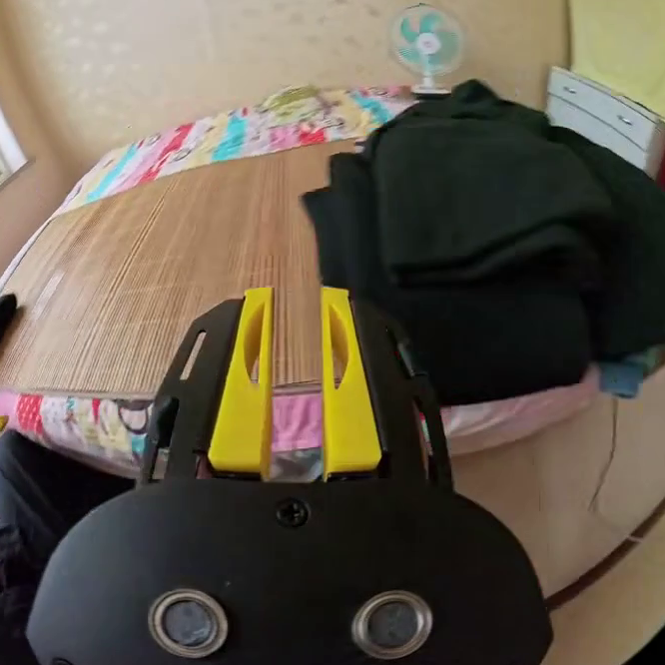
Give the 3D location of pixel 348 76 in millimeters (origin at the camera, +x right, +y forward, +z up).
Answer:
(142, 1088, 1328)

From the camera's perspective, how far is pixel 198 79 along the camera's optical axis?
957mm

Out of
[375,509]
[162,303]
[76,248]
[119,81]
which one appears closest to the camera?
[375,509]

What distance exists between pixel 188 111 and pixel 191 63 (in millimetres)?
280

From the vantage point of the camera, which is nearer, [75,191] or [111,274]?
[111,274]

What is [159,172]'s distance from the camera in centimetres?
79.1

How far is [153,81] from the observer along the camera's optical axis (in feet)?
2.913

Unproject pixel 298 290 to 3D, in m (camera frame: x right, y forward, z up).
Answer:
(-0.054, 0.434, 0.066)

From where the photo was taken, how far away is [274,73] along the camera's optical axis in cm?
102.1

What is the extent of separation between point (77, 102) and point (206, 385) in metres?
2.080

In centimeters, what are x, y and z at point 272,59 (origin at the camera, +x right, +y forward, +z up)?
(-25.4, 95.7, 136.7)

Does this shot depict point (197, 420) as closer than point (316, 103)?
Yes

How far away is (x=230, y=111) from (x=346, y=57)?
699 millimetres

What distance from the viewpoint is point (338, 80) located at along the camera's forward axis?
1.103 meters

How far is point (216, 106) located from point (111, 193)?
808 mm

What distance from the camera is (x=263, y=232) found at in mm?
532

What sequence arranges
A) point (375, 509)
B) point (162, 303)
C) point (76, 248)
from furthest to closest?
point (76, 248)
point (162, 303)
point (375, 509)

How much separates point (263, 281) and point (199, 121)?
4.454ft

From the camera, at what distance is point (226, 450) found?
0.062 meters

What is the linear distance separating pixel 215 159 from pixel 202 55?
0.832 metres

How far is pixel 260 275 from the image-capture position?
0.461 m

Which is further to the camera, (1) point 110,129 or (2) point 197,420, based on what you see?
(1) point 110,129

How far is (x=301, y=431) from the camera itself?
1.048 feet
